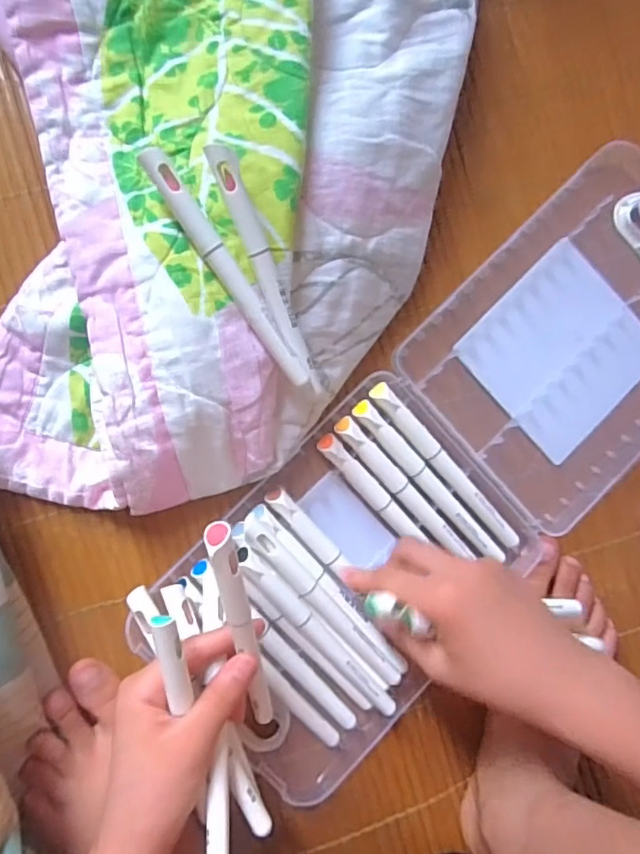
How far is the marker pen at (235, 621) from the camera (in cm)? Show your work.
Opposite edges: (215, 521), (262, 725)
True size across the view ≈ 10.0 cm
Size in the image = √((262 - 215)² + (725 - 521)²) = 209 px
Focal length ≈ 570 px
Distance from the camera = focal length × true size / size in the image = 570 × 10.0 / 209 = 27.3 cm
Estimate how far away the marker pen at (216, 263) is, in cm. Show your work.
Opposite edges: (145, 148), (301, 384)
True size across the view ≈ 13.8 cm
Size in the image = √((301 - 145)² + (384 - 148)²) = 283 px
Distance from the camera = focal length × true size / size in the image = 570 × 13.8 / 283 = 27.8 cm
